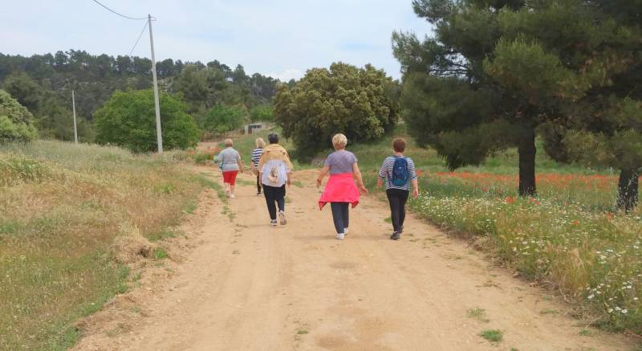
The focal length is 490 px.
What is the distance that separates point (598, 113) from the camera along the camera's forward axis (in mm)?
12039

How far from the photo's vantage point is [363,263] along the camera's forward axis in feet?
22.0

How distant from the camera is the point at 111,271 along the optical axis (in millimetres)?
6367

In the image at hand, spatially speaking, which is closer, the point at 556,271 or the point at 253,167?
the point at 556,271

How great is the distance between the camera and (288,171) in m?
9.60

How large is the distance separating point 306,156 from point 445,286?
36697mm

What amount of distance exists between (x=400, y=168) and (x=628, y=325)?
14.3 feet

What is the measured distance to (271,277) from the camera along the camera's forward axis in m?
6.20

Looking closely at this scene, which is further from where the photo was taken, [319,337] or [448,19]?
[448,19]

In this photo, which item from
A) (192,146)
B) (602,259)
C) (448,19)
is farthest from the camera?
(192,146)

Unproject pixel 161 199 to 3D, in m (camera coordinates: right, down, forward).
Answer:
(-3.75, 0.57, 11.63)

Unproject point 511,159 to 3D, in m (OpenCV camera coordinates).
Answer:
(12.25, -1.03, 31.73)

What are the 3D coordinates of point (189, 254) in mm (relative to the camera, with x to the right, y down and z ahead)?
(-2023, 1212, 7609)

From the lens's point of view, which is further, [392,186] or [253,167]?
[253,167]

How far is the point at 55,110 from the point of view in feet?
201

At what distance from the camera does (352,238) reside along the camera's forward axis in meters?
8.33

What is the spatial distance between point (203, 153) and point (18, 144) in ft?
47.2

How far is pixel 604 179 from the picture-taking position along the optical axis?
66.8 ft

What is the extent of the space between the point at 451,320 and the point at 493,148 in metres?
9.88

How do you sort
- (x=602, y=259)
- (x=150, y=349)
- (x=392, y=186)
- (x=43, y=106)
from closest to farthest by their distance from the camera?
(x=150, y=349) < (x=602, y=259) < (x=392, y=186) < (x=43, y=106)

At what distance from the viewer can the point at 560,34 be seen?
11953 millimetres

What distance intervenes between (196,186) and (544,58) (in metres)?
10.2

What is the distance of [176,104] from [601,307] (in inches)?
1254
